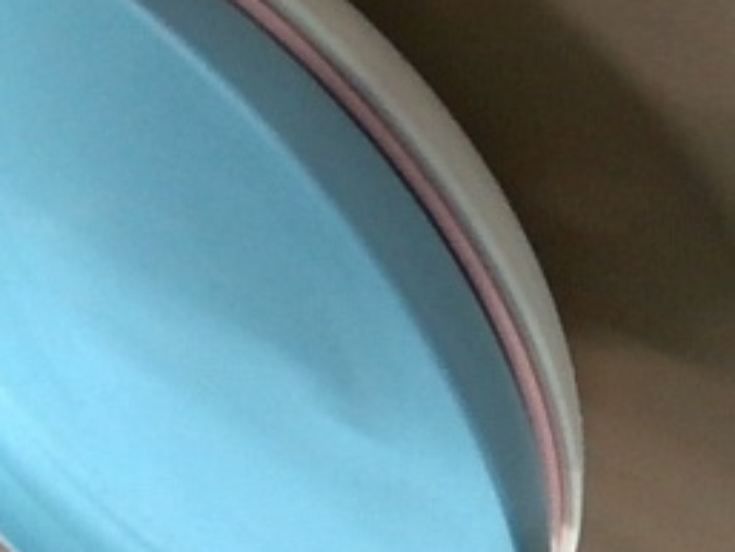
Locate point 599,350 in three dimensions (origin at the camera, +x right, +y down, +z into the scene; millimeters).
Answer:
(43, 14, 203)

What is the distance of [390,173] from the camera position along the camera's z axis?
0.146 m

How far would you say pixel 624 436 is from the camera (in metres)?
0.214

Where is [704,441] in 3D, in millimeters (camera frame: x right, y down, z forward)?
(63, 31, 201)

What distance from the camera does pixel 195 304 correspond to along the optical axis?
0.229 m

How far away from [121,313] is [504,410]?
0.396 ft

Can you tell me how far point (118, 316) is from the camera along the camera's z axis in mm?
250

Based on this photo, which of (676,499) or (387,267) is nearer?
(387,267)

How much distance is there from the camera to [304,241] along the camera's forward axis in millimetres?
194

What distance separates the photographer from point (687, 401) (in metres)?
0.198

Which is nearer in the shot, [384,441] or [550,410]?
[550,410]

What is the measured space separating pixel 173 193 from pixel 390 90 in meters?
0.073

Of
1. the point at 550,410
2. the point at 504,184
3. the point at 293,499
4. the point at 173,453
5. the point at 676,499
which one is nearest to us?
the point at 550,410

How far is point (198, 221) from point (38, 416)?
0.104 metres

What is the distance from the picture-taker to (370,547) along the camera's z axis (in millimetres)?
236

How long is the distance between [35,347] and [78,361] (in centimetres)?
1.4

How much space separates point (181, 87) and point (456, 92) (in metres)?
0.045

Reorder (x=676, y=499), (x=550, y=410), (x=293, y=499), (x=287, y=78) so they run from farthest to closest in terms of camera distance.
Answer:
(x=293, y=499)
(x=676, y=499)
(x=550, y=410)
(x=287, y=78)

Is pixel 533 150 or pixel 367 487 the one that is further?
pixel 367 487

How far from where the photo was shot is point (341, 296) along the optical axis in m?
0.197

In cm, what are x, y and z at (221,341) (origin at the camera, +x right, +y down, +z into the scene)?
(-2.9, 1.3, 23.1)

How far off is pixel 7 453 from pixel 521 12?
0.629ft

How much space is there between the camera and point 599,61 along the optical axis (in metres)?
0.164
